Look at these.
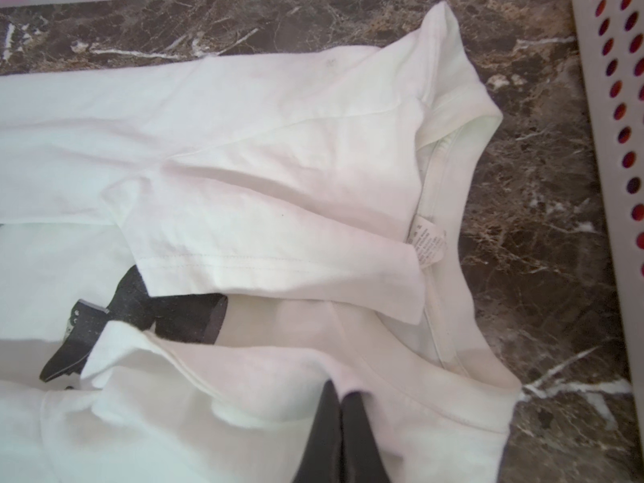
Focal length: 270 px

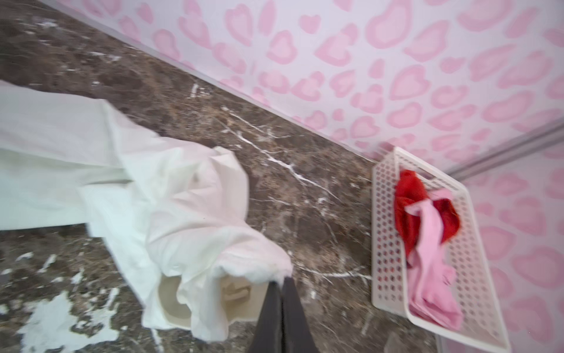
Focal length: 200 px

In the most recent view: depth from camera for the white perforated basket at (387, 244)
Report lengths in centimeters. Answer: 39.6
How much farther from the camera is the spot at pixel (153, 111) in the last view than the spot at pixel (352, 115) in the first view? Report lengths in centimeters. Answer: 20.0
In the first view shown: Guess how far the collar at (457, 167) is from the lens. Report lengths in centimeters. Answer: 17.2
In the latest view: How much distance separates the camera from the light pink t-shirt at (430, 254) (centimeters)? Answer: 33.7
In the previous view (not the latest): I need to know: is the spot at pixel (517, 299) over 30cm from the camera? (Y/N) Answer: N.
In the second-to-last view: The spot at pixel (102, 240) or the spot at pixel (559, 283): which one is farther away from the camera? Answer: spot at pixel (102, 240)
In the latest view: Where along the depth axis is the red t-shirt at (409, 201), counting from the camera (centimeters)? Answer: 36.0
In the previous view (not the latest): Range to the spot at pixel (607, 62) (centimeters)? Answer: 16.0
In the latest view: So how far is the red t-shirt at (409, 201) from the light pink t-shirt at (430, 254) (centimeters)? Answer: 8.7
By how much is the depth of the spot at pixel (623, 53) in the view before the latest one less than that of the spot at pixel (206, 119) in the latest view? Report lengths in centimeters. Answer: 26.0
